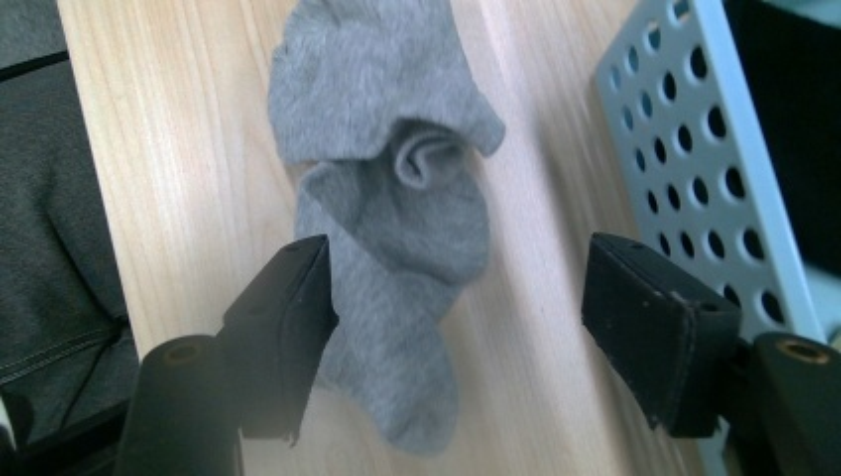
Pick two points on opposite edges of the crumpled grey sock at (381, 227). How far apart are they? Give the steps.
True size ≈ 7.6 cm
Endpoints: (296, 227), (488, 227)
Size in the image = 488 - 296 = 192 px
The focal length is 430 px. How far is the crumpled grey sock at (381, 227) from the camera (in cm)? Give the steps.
Depth = focal length × true size / size in the image = 430 × 7.6 / 192 = 17.0 cm
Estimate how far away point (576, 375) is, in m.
0.171
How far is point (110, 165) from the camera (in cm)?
18.5
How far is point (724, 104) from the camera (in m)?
0.091
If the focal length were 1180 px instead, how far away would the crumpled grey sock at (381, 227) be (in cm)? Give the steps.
Depth = focal length × true size / size in the image = 1180 × 7.6 / 192 = 46.7 cm
